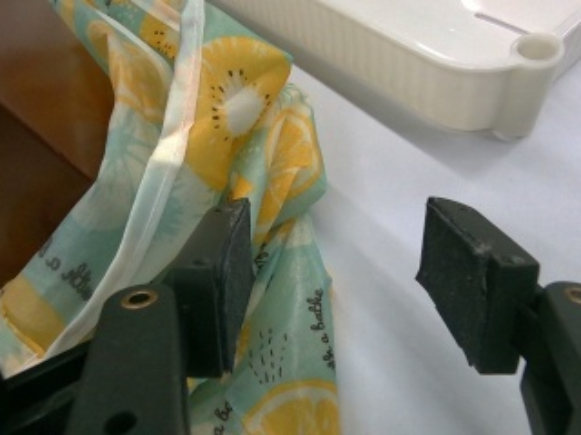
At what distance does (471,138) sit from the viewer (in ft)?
0.532

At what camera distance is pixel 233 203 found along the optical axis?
95 mm

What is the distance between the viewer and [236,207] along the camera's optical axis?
93 mm

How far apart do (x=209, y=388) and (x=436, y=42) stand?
18.4 centimetres

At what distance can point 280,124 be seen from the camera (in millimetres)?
128

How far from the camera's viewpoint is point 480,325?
0.246 ft

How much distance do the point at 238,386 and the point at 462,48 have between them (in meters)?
0.178

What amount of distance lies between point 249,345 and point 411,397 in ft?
0.173

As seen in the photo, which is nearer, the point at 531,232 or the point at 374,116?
the point at 531,232

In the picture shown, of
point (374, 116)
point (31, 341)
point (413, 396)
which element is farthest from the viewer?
point (374, 116)

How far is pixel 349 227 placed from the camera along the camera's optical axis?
156mm

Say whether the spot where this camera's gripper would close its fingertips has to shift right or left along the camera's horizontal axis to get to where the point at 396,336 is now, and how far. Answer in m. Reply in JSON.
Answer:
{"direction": "right", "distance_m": 0.020}

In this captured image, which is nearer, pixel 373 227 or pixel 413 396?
pixel 413 396

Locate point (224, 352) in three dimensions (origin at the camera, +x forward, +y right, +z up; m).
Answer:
(0.076, -0.012, -0.026)

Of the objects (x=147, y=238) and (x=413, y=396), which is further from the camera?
(x=413, y=396)

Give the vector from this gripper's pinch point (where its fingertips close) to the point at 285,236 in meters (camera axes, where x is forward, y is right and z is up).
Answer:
(0.032, -0.017, 0.000)

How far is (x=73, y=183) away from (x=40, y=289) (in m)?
0.027

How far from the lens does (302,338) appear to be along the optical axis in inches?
4.82

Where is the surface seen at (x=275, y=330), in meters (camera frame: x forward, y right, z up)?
(0.125, -0.005, -0.036)

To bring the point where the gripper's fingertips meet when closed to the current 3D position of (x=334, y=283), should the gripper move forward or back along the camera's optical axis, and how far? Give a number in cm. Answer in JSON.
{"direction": "forward", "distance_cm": 3.4}

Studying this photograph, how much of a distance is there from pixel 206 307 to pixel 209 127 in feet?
0.175

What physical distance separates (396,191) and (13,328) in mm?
130

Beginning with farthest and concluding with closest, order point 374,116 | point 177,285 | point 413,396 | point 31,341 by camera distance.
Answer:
point 374,116 → point 413,396 → point 31,341 → point 177,285

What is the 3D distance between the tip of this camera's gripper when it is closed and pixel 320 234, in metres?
0.047

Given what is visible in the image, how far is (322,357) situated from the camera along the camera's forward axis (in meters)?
0.121

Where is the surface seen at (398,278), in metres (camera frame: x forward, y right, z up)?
(0.140, 0.039, -0.022)

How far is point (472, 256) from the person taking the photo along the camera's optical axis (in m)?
0.077
